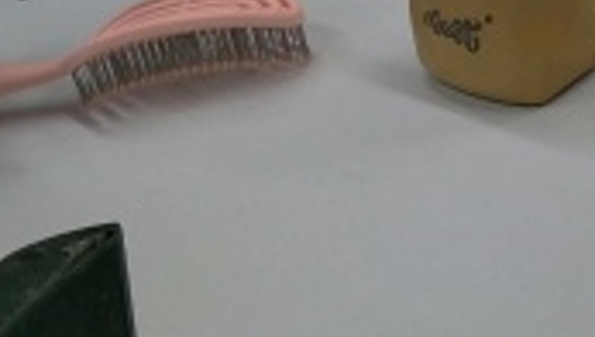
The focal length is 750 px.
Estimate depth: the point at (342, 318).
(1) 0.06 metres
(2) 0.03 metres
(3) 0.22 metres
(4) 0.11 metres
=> 3
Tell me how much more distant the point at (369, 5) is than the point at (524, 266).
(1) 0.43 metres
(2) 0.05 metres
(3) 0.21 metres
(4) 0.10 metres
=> 3
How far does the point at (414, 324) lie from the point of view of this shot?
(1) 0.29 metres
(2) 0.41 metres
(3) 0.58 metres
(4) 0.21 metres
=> 4
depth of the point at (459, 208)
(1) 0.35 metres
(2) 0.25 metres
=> 2
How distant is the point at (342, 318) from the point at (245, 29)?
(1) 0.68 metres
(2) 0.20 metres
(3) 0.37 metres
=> 2
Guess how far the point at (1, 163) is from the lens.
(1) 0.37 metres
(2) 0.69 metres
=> 1
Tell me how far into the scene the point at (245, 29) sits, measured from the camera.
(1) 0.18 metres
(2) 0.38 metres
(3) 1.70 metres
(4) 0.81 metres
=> 2
